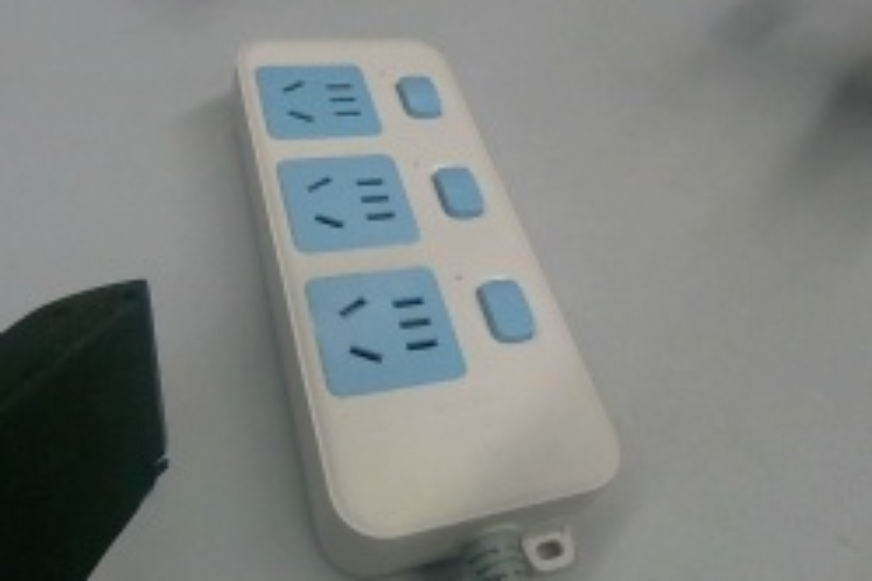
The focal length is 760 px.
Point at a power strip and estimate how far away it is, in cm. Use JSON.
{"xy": [457, 428], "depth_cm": 17.4}
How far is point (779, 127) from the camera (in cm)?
33.4
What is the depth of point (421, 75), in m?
0.252
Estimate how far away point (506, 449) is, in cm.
17.3
